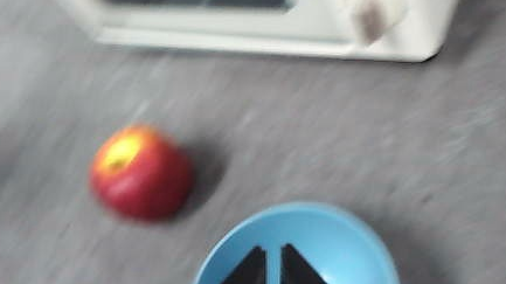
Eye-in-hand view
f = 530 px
The distance from the camera to the apple at pixel (140, 172) is 37.5 cm.
Measured across, the apple at pixel (140, 172) comes to 7.4 cm.
